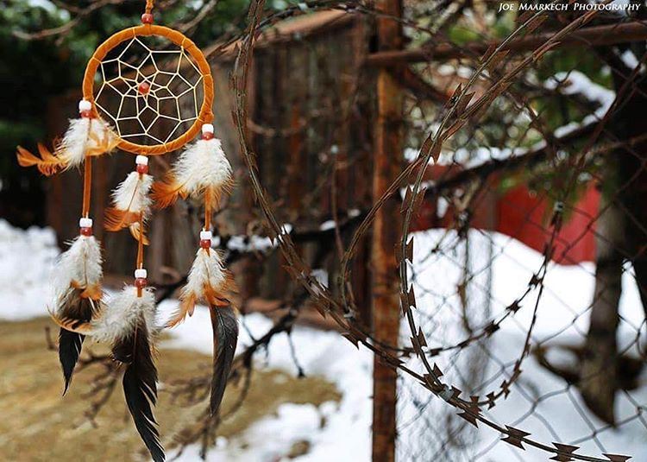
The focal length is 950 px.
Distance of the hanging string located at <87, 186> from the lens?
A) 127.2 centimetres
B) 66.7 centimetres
B)
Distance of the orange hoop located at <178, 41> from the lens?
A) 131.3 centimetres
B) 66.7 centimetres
B)
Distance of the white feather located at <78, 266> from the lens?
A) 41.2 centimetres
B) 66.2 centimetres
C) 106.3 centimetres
B)
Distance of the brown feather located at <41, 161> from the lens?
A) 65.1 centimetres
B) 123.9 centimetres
A)
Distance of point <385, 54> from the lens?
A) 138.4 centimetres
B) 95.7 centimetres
B)
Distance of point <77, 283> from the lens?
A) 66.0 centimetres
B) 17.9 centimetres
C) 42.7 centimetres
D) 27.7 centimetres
A)
